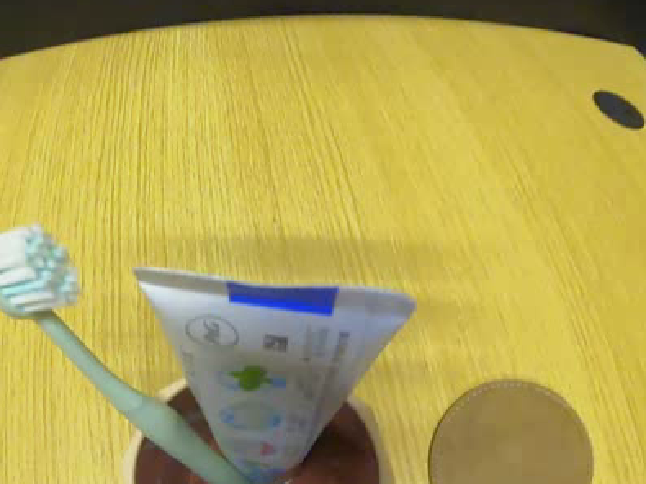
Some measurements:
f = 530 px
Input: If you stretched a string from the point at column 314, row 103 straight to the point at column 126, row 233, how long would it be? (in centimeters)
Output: 18.2 centimeters
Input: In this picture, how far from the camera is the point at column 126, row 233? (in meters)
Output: Estimated at 0.304 meters.
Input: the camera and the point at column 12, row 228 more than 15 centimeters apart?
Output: Yes.
